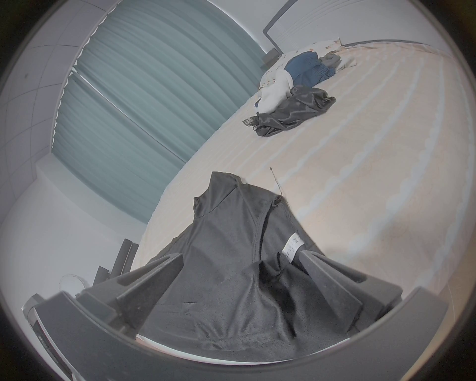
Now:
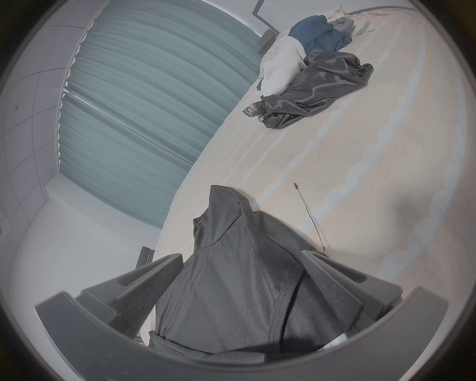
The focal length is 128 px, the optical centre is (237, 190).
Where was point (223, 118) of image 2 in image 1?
[221, 123]
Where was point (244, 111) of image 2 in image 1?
[243, 121]
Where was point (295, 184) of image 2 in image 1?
[270, 168]
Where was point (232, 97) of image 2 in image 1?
[230, 105]
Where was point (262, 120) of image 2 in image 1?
[255, 130]
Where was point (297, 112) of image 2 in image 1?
[278, 127]
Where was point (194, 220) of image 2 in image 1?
[194, 198]
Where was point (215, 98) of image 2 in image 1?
[215, 103]
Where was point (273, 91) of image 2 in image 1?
[265, 110]
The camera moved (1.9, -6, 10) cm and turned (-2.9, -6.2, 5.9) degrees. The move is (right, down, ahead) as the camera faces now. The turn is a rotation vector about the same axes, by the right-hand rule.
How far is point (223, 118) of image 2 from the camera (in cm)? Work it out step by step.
Match in image 1: (221, 123)
Lens distortion: too large to triangulate
Estimated depth ≈ 133.7 cm
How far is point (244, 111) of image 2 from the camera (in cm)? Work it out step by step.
Match in image 1: (243, 121)
Lens distortion: too large to triangulate
Estimated depth ≈ 25.6 cm
